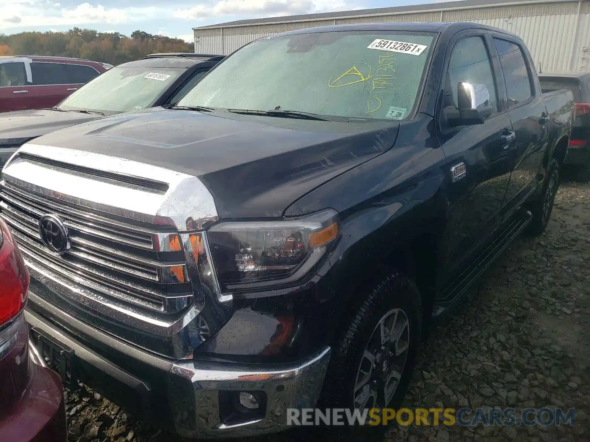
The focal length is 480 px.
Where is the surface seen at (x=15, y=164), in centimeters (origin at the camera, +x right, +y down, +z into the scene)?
(-130, -26, 222)

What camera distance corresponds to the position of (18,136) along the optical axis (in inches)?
164

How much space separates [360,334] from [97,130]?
1520mm

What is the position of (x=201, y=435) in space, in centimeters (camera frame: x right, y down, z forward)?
(-33, 75, 168)

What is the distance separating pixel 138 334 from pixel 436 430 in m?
1.64

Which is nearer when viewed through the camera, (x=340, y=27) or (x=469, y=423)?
(x=469, y=423)

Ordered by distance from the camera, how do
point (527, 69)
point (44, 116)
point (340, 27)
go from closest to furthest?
point (340, 27)
point (527, 69)
point (44, 116)

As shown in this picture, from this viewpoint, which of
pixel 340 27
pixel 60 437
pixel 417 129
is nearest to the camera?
pixel 60 437

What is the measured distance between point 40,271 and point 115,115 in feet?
3.61

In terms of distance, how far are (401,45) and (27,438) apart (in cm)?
259

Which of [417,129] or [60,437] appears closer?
[60,437]

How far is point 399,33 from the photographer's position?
291 cm

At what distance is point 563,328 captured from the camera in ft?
11.2

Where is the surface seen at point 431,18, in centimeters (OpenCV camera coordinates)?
(618, -917, 2170)

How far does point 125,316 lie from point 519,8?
22242 millimetres

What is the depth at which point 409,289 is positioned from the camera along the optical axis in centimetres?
221

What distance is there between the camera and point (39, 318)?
6.72ft

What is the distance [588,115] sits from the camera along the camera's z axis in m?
7.14

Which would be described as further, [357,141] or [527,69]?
[527,69]

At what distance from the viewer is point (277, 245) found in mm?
1630

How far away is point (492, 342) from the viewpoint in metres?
3.22

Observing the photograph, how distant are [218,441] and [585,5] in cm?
2134

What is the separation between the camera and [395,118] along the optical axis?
2475 millimetres
